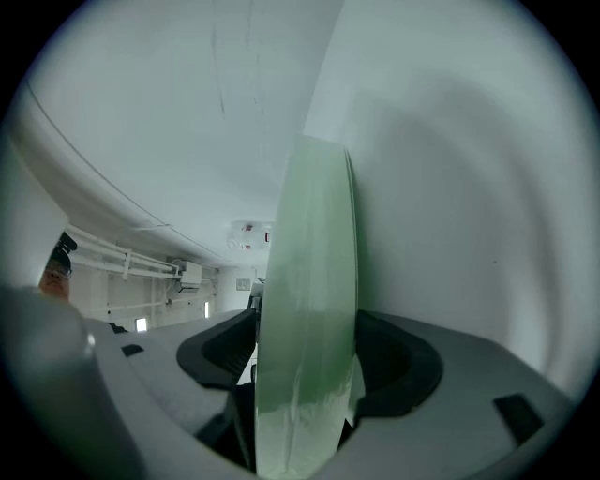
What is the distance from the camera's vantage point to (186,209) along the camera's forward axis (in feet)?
3.328

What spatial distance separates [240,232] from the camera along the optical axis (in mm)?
1370

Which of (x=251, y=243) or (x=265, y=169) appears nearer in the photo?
(x=265, y=169)

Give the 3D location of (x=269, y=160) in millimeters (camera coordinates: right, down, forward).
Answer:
(-166, -401, 666)

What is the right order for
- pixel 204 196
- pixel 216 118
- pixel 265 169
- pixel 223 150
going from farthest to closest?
pixel 204 196 > pixel 265 169 > pixel 223 150 > pixel 216 118

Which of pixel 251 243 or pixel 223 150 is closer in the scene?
pixel 223 150

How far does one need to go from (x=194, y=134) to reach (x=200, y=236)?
1.564 m

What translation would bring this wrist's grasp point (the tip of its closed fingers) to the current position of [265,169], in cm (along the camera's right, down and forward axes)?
(-19.2, -43.6, 61.6)

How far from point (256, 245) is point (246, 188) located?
0.684 m

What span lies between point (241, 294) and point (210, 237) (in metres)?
3.577

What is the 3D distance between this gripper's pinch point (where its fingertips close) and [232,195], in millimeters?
1020

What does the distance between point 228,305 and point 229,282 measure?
792 mm

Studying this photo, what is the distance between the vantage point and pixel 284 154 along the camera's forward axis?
63.1cm

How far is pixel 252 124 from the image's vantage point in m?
0.462

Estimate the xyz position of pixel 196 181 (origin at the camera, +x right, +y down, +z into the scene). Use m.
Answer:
(-0.657, -0.357, 0.728)

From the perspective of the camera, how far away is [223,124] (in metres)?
0.436

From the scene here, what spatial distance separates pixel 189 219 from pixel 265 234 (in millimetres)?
803

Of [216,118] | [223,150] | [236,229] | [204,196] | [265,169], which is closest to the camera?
[216,118]

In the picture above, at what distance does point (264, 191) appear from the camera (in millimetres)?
924

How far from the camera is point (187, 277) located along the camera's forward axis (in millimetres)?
2494

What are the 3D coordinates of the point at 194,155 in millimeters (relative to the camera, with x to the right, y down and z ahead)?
(-538, -419, 548)

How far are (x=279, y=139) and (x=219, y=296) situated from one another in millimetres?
5337

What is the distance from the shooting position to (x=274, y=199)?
102.5 cm

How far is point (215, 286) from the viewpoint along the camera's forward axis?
443.2 cm
